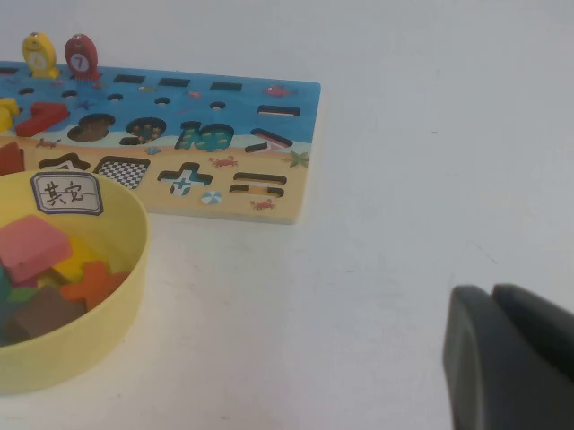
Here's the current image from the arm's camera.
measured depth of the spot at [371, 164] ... 0.379 meters
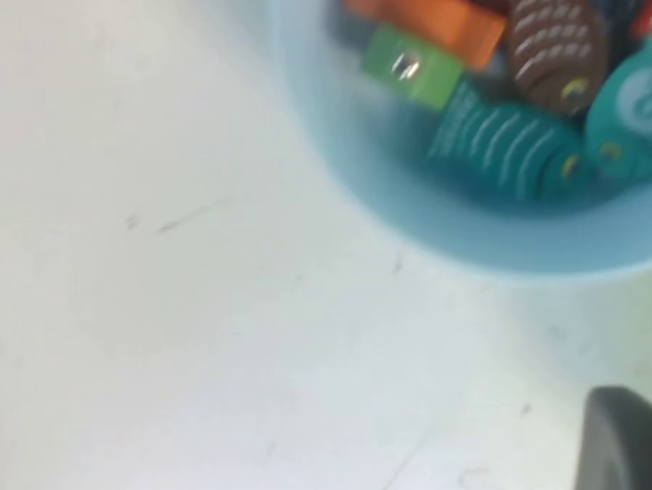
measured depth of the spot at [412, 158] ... 0.235 meters
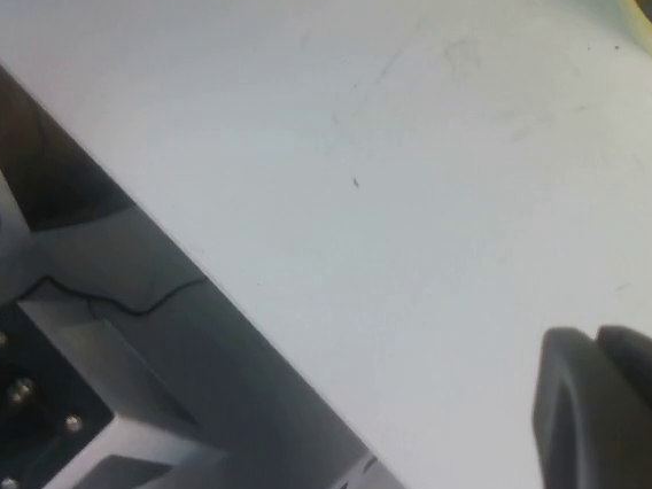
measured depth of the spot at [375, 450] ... 0.276 meters
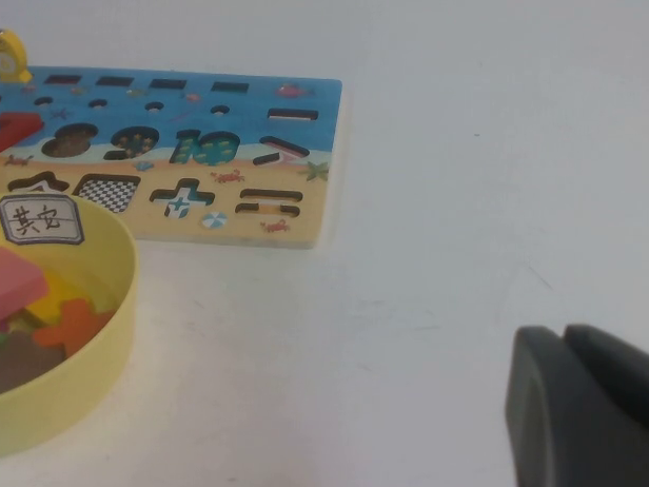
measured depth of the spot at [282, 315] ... 0.296 meters
